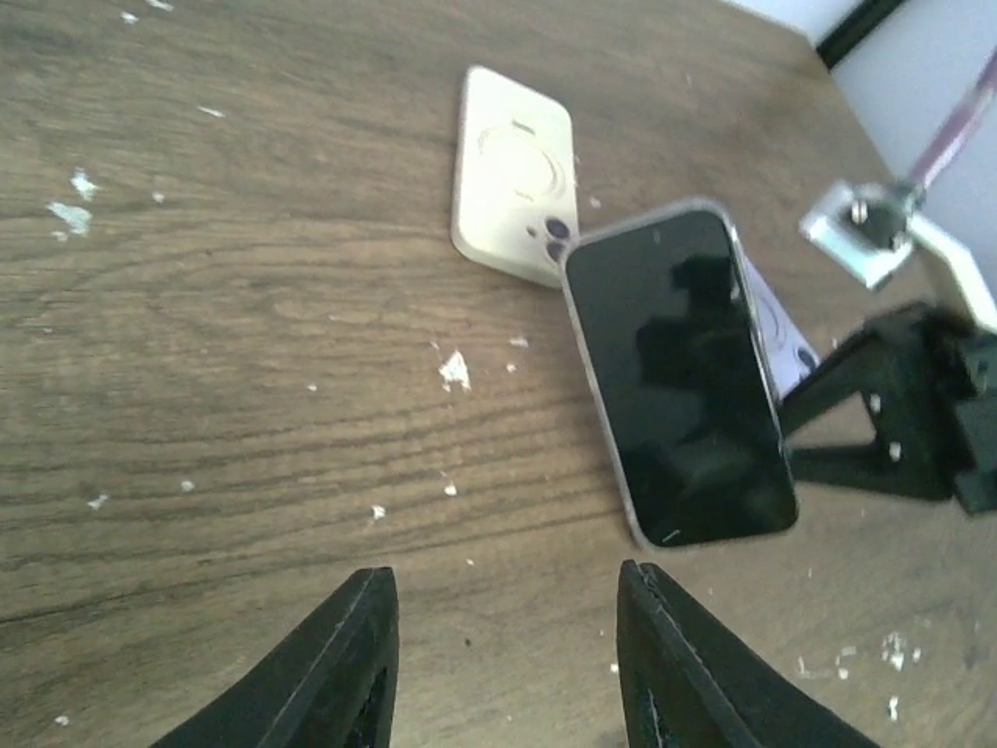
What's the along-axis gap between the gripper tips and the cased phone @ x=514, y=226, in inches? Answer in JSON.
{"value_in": 10.4}

